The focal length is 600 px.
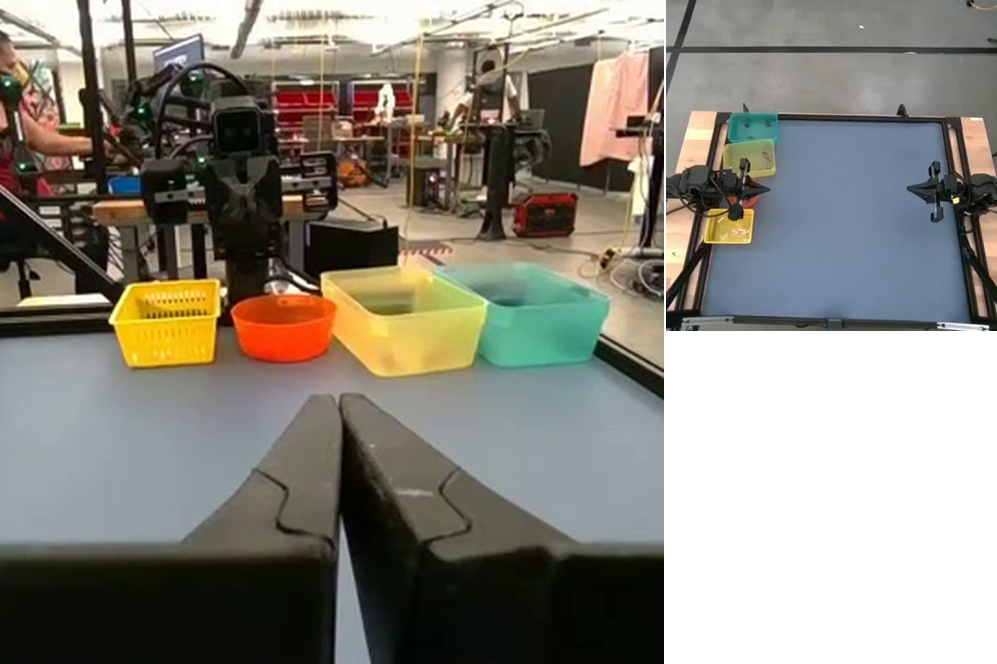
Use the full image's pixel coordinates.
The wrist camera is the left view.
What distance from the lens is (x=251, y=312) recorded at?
693 mm

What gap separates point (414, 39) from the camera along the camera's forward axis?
4.259m

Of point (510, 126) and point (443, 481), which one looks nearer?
point (443, 481)

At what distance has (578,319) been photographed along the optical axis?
61.7cm

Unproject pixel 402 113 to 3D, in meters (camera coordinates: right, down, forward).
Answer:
(0.515, -1.617, 4.489)

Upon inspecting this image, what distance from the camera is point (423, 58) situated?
14.248 feet

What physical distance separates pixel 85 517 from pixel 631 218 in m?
4.650

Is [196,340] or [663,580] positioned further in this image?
[196,340]

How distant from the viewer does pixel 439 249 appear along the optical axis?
13.592 ft

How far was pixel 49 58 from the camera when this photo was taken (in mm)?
3266

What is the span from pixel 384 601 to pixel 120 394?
525 millimetres

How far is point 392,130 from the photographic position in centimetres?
447.8

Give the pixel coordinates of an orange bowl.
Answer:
(281, 327)

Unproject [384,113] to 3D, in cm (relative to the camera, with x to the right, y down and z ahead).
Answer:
(37.2, -158.5, 439.1)

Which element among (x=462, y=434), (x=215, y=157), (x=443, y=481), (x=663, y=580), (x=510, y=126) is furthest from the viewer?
(x=510, y=126)

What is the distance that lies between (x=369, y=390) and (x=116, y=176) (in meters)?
1.799

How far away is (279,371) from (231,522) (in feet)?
1.808

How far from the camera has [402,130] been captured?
453.0 cm
